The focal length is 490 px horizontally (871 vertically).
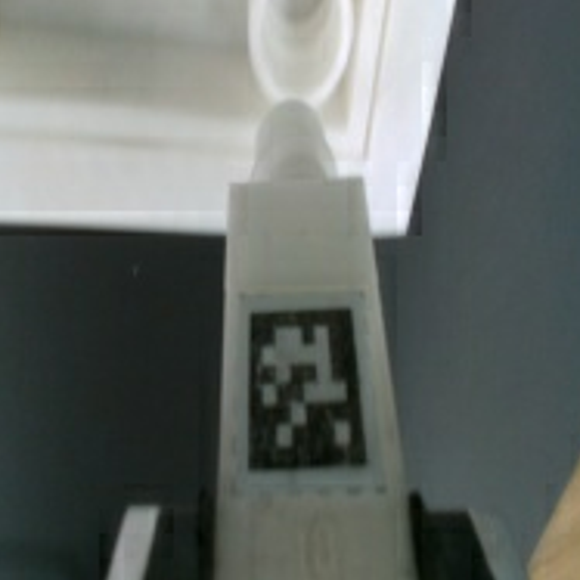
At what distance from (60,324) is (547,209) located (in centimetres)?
23.1

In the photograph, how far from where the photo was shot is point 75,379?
0.825 feet

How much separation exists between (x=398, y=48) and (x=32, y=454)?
23.3cm

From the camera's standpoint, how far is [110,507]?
0.299 m

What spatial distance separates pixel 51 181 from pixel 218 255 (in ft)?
0.253

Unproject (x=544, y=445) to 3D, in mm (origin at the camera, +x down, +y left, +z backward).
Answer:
(53, -155, -304)

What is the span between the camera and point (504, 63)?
198 millimetres

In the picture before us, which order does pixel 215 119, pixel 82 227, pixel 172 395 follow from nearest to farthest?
pixel 215 119
pixel 82 227
pixel 172 395

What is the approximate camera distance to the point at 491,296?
0.250m

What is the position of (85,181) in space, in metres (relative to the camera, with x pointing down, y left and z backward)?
(-0.021, 0.072, -0.171)

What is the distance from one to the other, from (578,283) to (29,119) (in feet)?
0.819

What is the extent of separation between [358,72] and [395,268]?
0.086 meters

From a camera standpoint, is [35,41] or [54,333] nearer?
[35,41]

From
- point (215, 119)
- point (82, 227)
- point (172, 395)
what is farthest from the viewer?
point (172, 395)

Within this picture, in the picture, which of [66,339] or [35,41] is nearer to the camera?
[35,41]

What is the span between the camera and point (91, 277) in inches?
8.86

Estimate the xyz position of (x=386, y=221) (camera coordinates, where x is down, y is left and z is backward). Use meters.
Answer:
(-0.015, -0.037, -0.189)

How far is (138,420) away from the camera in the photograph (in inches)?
10.58

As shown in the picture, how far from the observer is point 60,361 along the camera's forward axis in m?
0.245

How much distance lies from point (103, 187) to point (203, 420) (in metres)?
0.119

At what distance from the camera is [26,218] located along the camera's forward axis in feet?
0.570

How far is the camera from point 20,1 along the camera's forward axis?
0.558ft

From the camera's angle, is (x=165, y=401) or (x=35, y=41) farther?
(x=165, y=401)
